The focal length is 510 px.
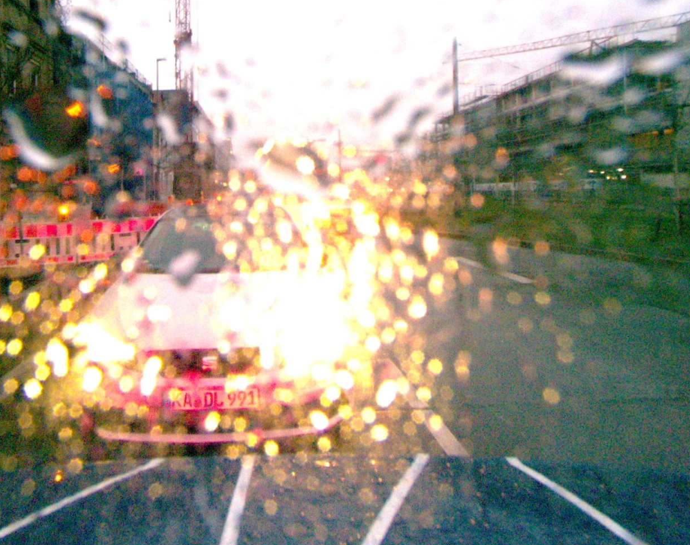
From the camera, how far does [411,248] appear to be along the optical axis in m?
14.2

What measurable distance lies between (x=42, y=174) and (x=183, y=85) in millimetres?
17672

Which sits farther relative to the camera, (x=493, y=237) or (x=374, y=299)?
(x=493, y=237)

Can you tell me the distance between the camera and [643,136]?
7009cm

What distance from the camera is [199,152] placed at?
111 ft

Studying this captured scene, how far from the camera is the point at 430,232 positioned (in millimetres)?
17965

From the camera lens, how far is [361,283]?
9.26 metres

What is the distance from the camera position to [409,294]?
27.2 feet

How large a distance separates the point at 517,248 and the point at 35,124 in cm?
1882

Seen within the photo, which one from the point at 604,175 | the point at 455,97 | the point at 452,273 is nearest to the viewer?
the point at 452,273

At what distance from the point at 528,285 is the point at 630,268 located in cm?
286

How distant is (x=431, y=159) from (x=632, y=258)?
74.6 feet

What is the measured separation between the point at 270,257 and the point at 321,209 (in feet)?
43.9

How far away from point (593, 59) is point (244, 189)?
72.3 metres

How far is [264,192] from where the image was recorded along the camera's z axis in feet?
61.1

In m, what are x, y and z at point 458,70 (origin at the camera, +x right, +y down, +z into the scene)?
(5.88, -10.91, 27.73)

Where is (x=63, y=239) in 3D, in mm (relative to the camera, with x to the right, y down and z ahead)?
(-5999, -662, 9980)

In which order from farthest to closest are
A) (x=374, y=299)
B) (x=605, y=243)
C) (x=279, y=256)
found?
(x=605, y=243) → (x=374, y=299) → (x=279, y=256)

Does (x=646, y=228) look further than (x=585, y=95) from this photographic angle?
No

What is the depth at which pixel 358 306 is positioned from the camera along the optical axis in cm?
742

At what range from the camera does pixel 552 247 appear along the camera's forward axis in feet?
43.3

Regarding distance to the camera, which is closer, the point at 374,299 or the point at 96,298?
the point at 374,299

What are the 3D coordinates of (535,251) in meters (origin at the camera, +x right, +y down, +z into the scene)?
(4.25, -0.60, 12.94)
